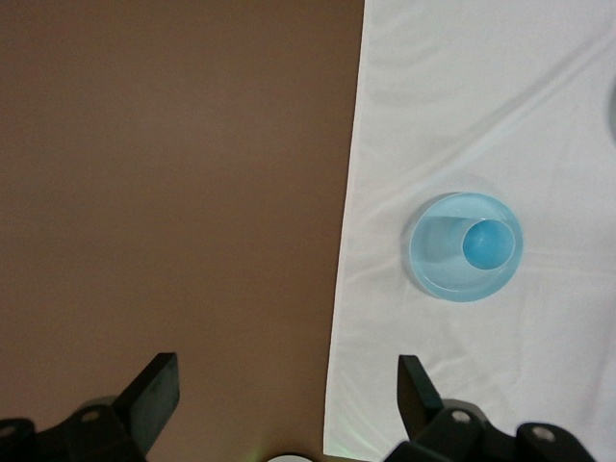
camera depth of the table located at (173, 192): 62.3 cm
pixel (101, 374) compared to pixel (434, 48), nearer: pixel (434, 48)
